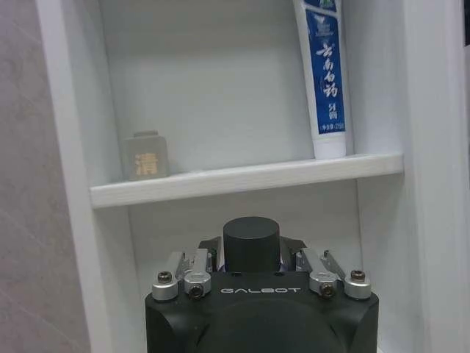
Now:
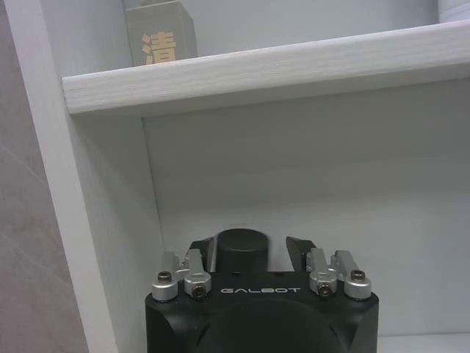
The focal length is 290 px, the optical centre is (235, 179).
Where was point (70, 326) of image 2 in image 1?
out of view
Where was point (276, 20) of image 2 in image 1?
[219, 136]
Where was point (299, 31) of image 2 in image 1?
[234, 143]
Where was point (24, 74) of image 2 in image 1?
[68, 187]
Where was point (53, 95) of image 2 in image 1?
[85, 199]
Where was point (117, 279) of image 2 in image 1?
[115, 314]
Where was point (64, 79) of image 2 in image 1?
[92, 188]
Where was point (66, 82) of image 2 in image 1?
[93, 190]
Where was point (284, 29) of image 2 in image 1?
[224, 142]
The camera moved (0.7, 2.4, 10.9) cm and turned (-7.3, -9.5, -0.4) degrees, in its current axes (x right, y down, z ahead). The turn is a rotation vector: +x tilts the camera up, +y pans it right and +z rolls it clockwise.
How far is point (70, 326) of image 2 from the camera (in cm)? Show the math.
Same point in image 1: out of view, so can't triangulate
Estimated depth ≈ 28.1 cm
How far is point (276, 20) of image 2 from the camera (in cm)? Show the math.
Same point in image 1: (219, 136)
Lens distortion: small
With the camera's turn undone = (219, 136) rotated by (7.3, 9.5, 0.4) degrees = (268, 97)
Parallax in y = 97 − 20 = 77 px
Pixels from centre = 97 − 179 = -82 px
Depth = (focal length × move down − pixels from centre × move ahead) / parallax = (290 × 2.4 − (-82) × 10.9) / 77 = (696 − (-893.8)) / 77 = 1589.8 / 77 = 20.6 cm
